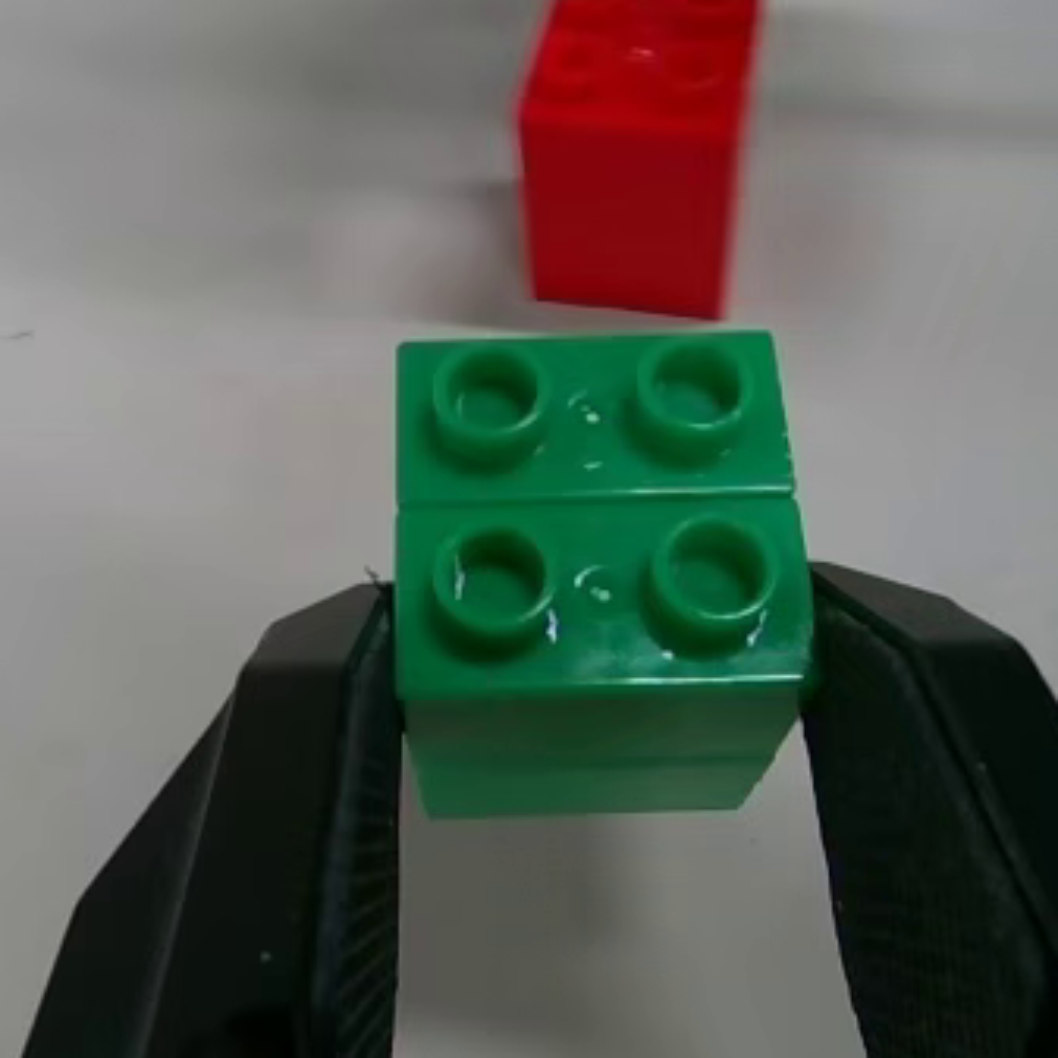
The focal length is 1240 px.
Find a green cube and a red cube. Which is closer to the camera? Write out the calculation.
Green cube: pixel (598, 566), depth ≈ 9.5 cm
Red cube: pixel (642, 139), depth ≈ 16.5 cm
Depths: 9.5 < 16.5
Closer to the camera: green cube
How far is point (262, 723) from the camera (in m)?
0.08
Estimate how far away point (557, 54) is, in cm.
16.9
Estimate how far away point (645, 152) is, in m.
0.17
